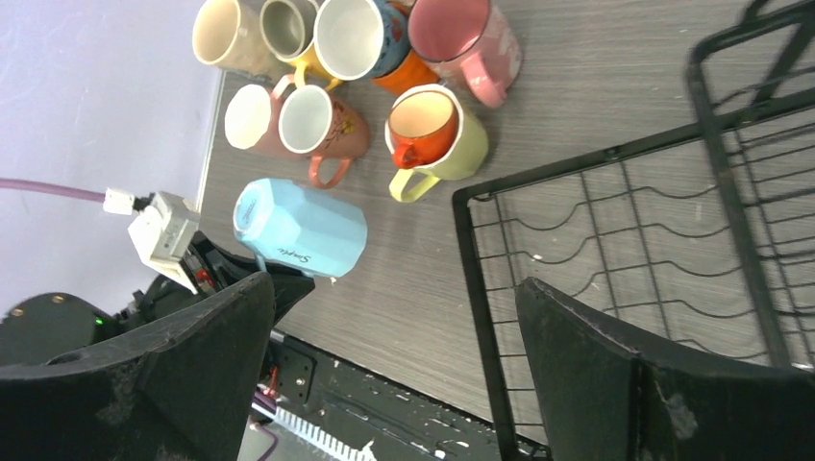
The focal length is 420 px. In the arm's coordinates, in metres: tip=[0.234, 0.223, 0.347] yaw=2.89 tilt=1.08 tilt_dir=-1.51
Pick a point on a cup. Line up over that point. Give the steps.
Cup: at (462, 37)
Where the gripper would land: (558, 286)
Error right in the image ≈ -0.050 m
Error up in the image ≈ 0.228 m
Image right, in the arm's axes = (cos(yaw), sin(yaw)) = (cos(2.89), sin(2.89)) = (-0.969, 0.249)
Image up, in the arm's axes = (-sin(yaw), cos(yaw)) = (-0.249, -0.969)
Move = error right · image right + error up · image up = -0.050 · (-0.969, 0.249) + 0.228 · (-0.249, -0.969) = (-0.008, -0.233) m
Target = tip + move = (0.234, 0.223) + (-0.008, -0.233) = (0.226, -0.010) m
Length of the move = √((-0.008)² + (-0.233)²) = 0.233 m
Lined up already (within 0.02 m)? 0.233 ≥ 0.02, so no
